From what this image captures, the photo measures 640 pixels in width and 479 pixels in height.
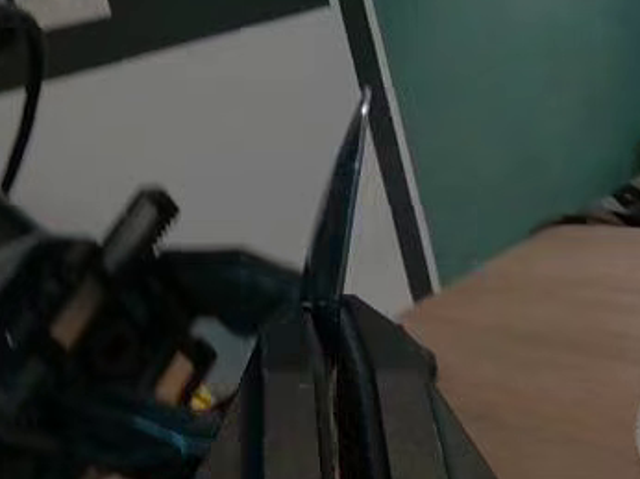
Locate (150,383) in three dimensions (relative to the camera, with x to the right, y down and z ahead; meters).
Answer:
(-0.046, 0.039, 0.201)

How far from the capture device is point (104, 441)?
17.4 centimetres

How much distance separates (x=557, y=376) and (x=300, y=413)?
1.603 ft

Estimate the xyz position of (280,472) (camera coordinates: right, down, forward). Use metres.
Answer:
(-0.004, 0.022, 0.071)

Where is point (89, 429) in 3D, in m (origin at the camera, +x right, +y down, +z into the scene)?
(-0.056, 0.046, 0.177)

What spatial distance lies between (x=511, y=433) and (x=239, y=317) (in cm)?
32.4

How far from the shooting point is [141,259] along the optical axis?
20.1 centimetres

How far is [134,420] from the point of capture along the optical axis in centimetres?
17.0

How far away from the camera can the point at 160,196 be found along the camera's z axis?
0.208m

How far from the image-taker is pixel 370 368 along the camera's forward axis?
0.085 meters

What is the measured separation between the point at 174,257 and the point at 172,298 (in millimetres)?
11

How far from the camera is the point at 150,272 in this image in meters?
0.205

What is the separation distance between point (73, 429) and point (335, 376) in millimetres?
109

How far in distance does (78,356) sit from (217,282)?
0.042 metres

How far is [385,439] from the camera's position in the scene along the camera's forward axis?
0.249 ft

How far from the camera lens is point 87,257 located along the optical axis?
0.632 feet

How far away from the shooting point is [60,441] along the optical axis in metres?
0.180
